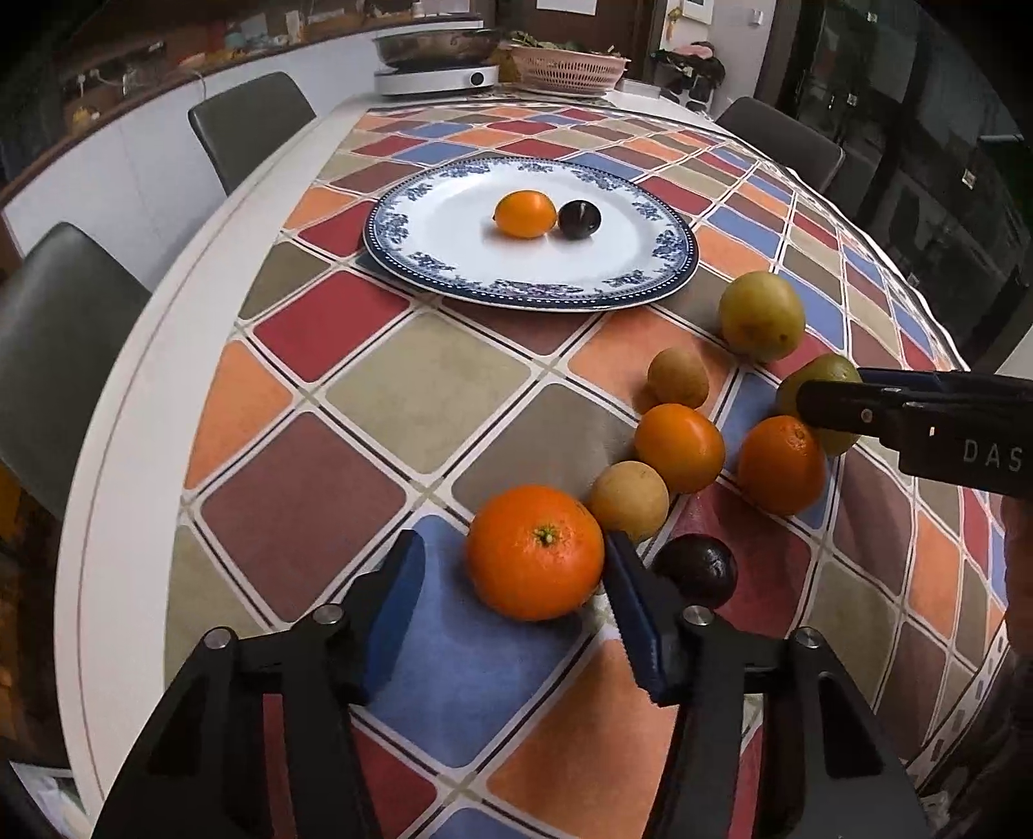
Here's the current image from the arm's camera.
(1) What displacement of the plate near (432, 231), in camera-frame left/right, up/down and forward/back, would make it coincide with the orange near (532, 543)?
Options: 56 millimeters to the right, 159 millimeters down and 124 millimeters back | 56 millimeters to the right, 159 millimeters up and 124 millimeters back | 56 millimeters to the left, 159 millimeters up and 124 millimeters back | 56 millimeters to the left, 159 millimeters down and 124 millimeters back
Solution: 56 millimeters to the right, 159 millimeters down and 124 millimeters back
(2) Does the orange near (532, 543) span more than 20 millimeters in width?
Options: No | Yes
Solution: Yes
